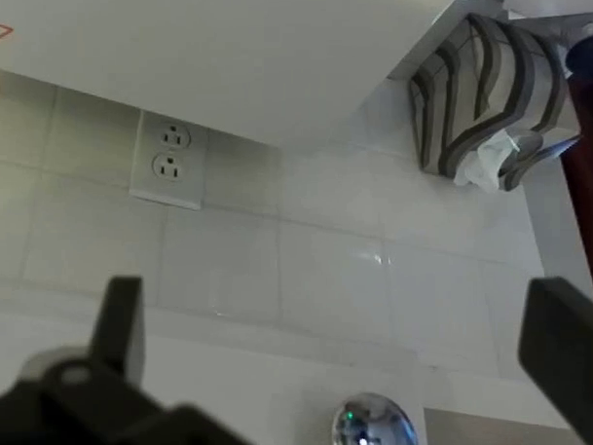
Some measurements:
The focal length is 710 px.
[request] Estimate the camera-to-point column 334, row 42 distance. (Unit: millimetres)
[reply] 530 mm
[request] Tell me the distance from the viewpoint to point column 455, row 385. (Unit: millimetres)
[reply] 318 mm
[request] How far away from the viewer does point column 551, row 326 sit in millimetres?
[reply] 157 mm
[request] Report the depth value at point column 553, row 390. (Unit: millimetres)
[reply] 156 mm
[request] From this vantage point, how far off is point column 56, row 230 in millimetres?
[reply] 598 mm
